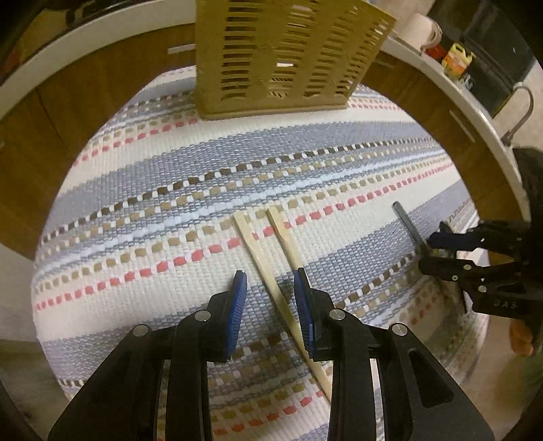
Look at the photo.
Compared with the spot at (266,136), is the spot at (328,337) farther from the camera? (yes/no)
no

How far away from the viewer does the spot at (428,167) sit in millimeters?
226

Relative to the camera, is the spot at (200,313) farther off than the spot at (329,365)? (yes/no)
no

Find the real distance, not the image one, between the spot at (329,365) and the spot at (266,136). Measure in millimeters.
193

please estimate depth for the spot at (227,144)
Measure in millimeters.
166

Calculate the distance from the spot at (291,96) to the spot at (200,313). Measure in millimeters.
201

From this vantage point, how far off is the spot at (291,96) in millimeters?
180

